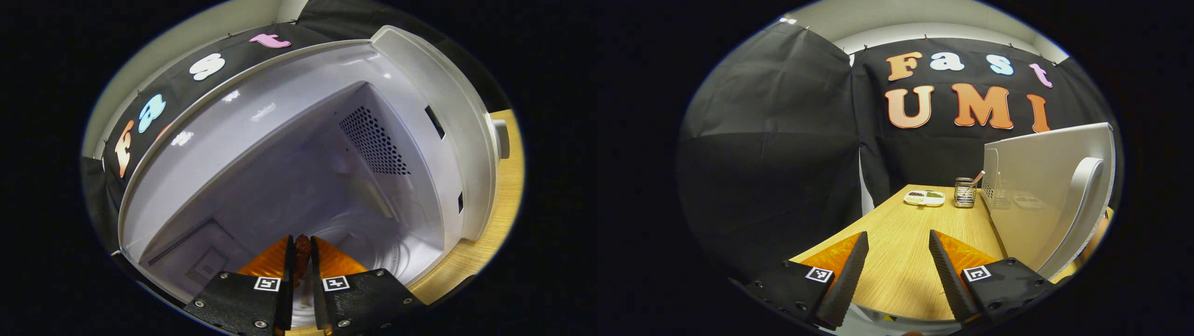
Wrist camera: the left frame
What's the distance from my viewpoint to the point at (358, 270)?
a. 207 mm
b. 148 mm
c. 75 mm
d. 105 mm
c. 75 mm
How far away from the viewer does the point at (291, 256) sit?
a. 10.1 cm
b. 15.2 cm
a. 10.1 cm
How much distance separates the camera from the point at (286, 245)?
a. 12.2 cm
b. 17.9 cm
a. 12.2 cm
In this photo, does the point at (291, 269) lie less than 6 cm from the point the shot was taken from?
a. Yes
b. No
b. No
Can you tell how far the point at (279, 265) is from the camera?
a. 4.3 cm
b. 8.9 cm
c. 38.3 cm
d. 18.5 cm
b. 8.9 cm
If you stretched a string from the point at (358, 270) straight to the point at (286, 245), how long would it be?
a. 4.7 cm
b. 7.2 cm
b. 7.2 cm
